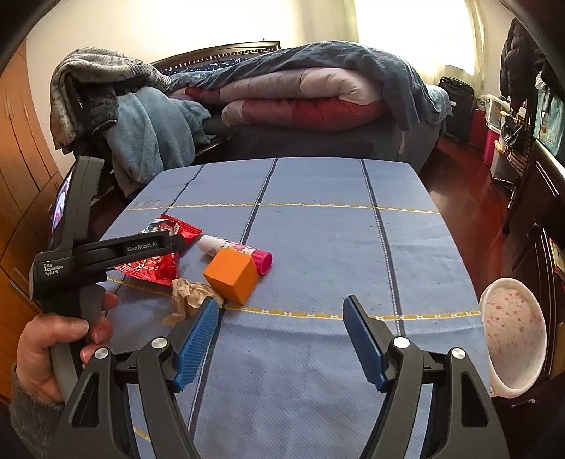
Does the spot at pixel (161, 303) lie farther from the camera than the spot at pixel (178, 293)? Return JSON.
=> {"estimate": true}
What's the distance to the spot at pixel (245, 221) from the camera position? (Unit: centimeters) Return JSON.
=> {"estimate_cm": 28.1}
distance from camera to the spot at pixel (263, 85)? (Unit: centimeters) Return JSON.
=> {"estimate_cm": 49.9}
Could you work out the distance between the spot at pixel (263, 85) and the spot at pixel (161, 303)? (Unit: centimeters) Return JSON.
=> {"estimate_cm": 60.2}
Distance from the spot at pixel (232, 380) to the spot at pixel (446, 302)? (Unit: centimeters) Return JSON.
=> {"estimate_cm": 21.1}
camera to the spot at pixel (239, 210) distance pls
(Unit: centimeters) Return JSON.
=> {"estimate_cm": 29.9}
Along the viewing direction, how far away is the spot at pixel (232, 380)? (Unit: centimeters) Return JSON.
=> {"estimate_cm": 14.8}
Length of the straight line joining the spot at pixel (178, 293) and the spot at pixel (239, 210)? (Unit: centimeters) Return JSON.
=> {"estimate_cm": 15.6}
